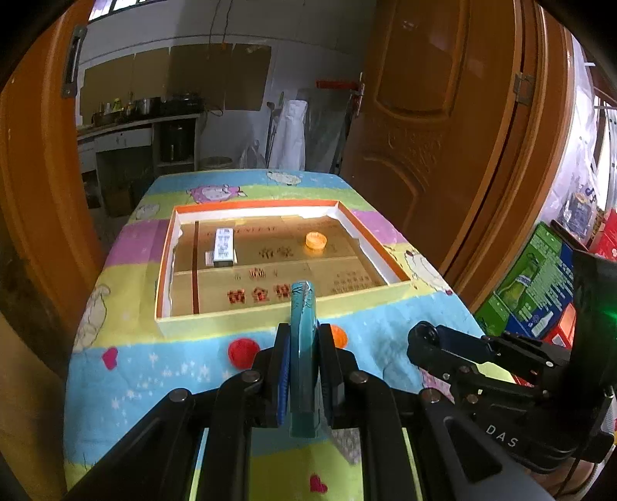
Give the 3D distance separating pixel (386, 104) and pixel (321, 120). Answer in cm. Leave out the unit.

95.2

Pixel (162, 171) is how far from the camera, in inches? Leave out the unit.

56.5

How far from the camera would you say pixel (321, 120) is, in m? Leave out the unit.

1.572

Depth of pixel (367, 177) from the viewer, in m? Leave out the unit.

0.996

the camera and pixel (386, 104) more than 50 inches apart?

No.

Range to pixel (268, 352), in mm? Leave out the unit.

97

